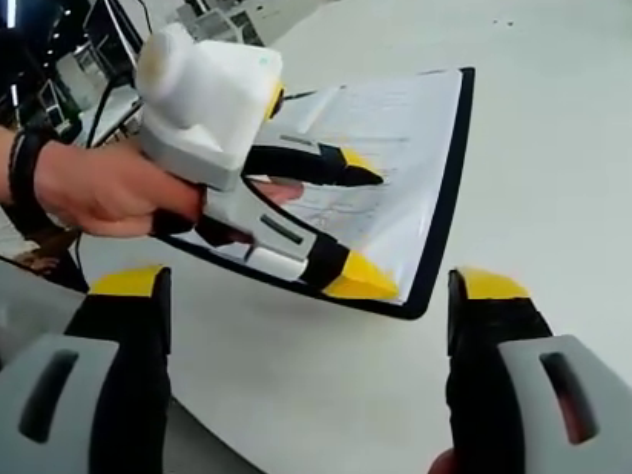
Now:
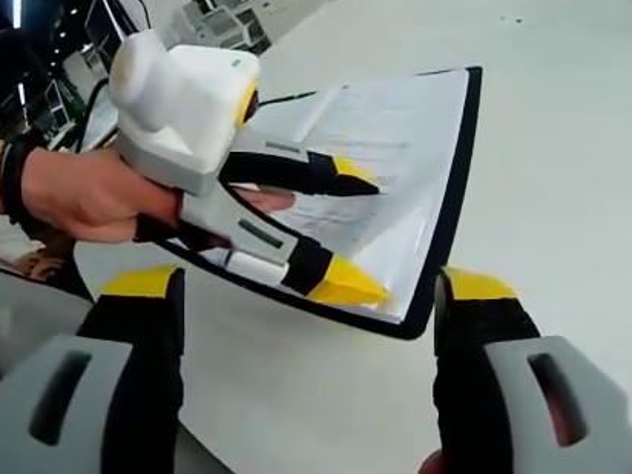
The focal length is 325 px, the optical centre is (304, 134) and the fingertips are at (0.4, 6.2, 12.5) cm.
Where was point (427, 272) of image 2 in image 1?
[427, 257]
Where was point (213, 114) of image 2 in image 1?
[245, 111]
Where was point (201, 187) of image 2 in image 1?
[227, 183]
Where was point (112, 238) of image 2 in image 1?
[126, 233]
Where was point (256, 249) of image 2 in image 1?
[278, 245]
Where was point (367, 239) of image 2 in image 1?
[376, 232]
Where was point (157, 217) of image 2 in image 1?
[177, 212]
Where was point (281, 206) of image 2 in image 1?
[290, 197]
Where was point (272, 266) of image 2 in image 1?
[292, 261]
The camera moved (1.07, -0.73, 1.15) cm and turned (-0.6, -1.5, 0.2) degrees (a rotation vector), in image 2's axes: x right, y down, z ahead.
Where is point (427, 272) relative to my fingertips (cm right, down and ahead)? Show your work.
In image 1: (427, 257)
Lens distortion: too large to triangulate
Depth by eye ≈ 19.1 cm
Right of the camera ≈ 8.2 cm
Down from the camera ≈ 9.2 cm
From the fingertips = (right, down, depth) − fingertips = (8.2, 9.2, 19.1) − (0.4, 6.2, 12.5) = (7.8, 3.0, 6.6) cm
Would closing now pinch that exact spot? no
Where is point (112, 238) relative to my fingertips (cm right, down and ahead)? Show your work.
In image 1: (126, 233)
Lens distortion: too large to triangulate
Depth by eye ≈ 18.4 cm
Right of the camera ≈ -12.9 cm
Down from the camera ≈ 7.0 cm
From the fingertips = (right, down, depth) − fingertips = (-12.9, 7.0, 18.4) − (0.4, 6.2, 12.5) = (-13.3, 0.8, 5.9) cm
Would closing now pinch that exact spot? no
